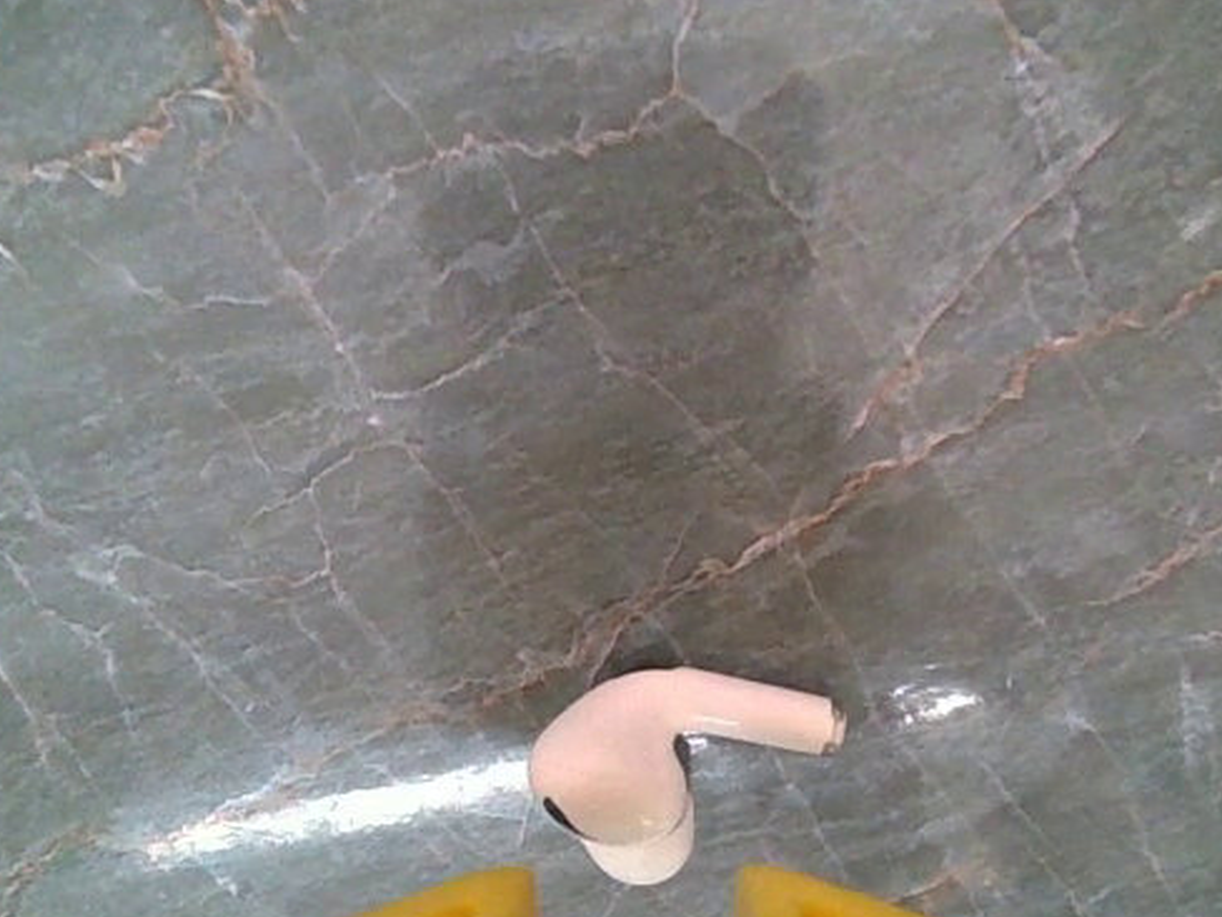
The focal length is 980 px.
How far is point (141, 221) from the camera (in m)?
0.093
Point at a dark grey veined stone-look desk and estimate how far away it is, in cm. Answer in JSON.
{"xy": [324, 324], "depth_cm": 9.6}
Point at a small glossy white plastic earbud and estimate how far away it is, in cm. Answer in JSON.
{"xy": [624, 767], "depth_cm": 10.0}
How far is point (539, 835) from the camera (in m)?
0.115
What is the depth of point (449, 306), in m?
0.095
